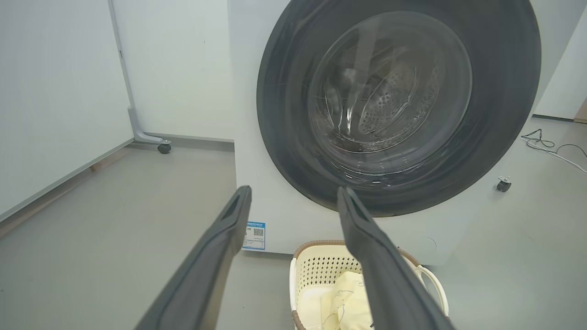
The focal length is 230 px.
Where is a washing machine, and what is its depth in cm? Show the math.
Position in the image: (386, 85)
Edge pixels: (235, 132), (519, 132)
Size in pixels = 519 - 235 = 284 px
True size ~ 51.1 cm
Distance from the camera = focal length * true size / size in pixels = 230 * 51.1 / 284 = 41.4 cm
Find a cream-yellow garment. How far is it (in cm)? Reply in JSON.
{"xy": [345, 310], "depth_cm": 41.8}
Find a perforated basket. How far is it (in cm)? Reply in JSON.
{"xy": [323, 259], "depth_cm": 52.9}
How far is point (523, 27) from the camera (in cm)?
30.0
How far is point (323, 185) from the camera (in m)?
0.456
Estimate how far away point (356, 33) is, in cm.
36.1
